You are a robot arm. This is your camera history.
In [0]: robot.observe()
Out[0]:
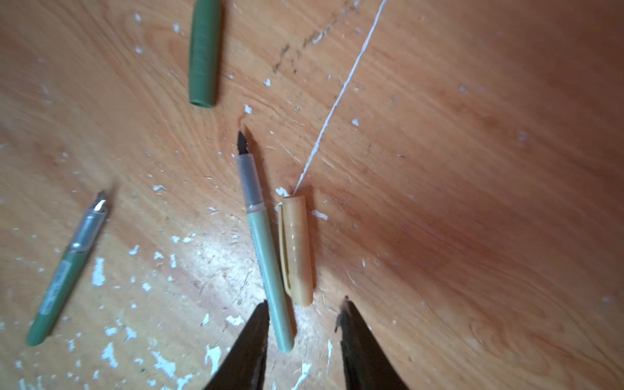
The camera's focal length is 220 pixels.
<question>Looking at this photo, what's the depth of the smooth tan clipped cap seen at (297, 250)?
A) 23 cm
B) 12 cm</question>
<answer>B</answer>
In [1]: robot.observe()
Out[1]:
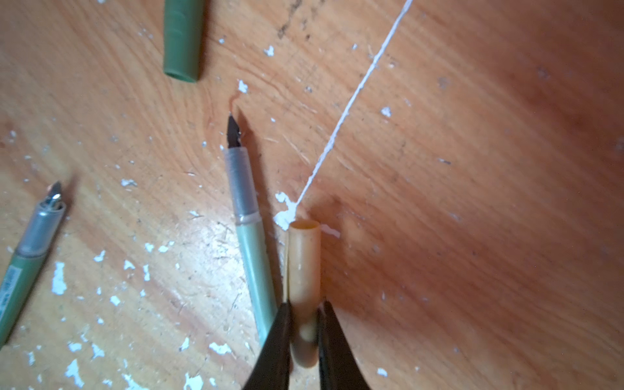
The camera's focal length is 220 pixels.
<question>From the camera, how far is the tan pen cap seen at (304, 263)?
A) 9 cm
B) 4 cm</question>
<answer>A</answer>
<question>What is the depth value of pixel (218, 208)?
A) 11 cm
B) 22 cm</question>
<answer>A</answer>
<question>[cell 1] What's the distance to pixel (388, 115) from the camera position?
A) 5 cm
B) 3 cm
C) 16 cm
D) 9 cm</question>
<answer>D</answer>
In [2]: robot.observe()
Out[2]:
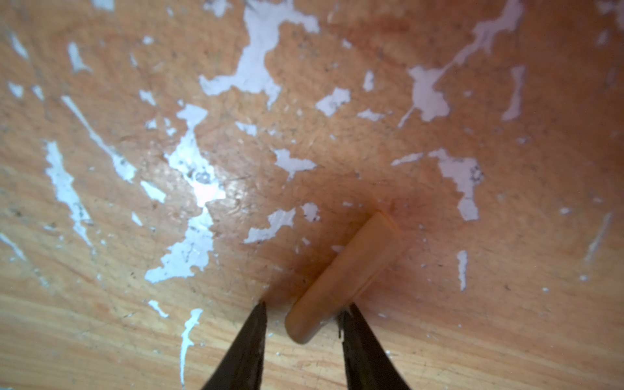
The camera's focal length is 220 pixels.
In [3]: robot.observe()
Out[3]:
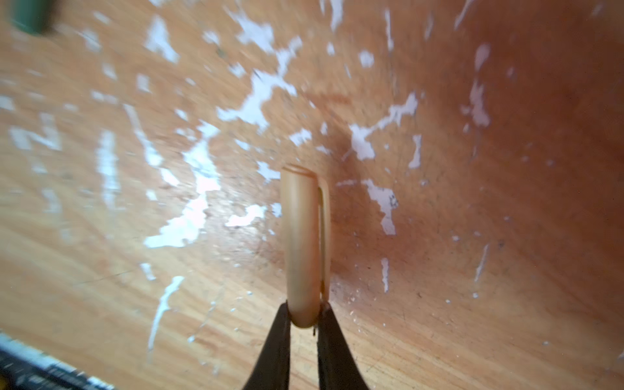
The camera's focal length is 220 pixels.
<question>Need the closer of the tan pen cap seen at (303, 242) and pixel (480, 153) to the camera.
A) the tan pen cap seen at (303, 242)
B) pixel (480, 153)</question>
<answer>A</answer>
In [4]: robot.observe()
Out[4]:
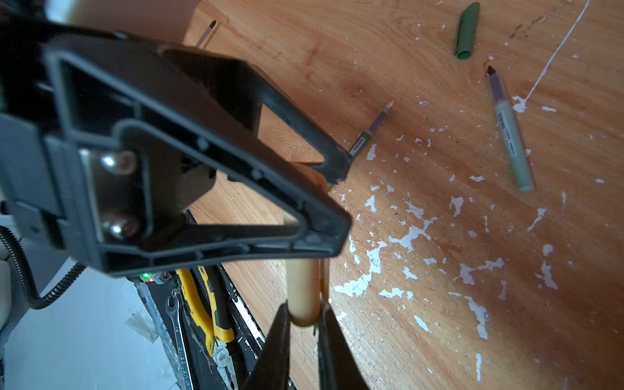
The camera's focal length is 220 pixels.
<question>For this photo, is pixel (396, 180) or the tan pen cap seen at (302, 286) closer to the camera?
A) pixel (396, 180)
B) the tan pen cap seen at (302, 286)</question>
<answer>B</answer>
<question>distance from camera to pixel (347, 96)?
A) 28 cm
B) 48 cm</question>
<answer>A</answer>
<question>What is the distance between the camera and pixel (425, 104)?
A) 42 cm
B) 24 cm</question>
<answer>B</answer>
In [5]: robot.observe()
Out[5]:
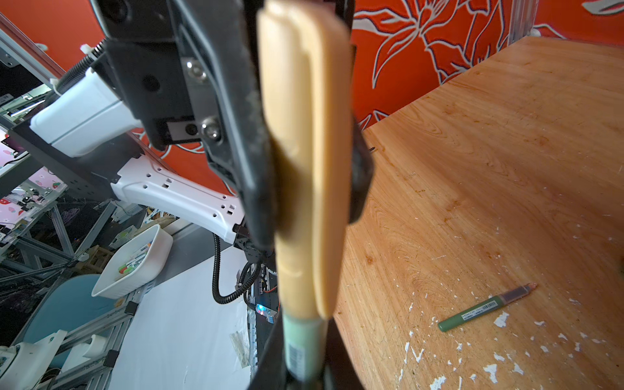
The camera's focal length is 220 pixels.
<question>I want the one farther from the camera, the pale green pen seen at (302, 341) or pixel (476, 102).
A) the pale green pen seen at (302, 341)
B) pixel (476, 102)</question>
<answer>B</answer>
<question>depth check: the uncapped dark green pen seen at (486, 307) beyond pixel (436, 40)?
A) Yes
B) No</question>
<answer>B</answer>
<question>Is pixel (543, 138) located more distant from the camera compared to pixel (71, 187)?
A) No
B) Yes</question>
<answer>B</answer>
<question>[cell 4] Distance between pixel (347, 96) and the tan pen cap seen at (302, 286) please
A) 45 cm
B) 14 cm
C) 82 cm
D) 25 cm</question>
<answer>D</answer>
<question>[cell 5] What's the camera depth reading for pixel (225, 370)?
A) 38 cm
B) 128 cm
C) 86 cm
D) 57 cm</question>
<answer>A</answer>
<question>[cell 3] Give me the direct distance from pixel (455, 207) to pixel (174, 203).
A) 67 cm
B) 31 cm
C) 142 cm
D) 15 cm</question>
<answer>D</answer>
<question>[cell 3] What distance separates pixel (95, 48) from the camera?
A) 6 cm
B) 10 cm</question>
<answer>B</answer>
